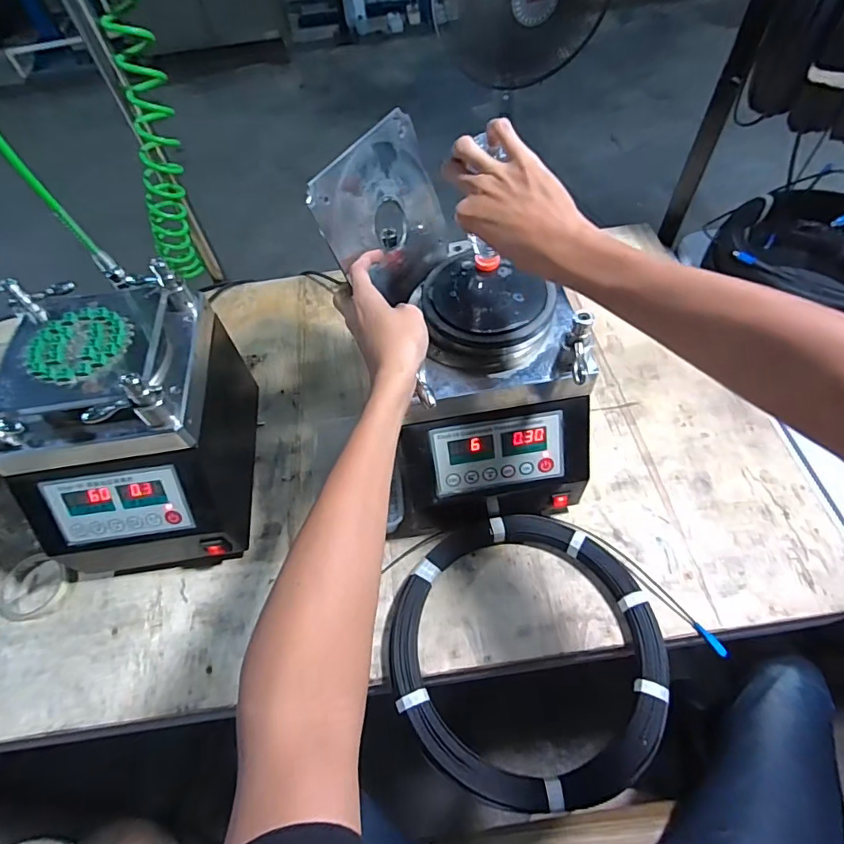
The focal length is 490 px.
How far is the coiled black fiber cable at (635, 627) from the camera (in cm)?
57.3
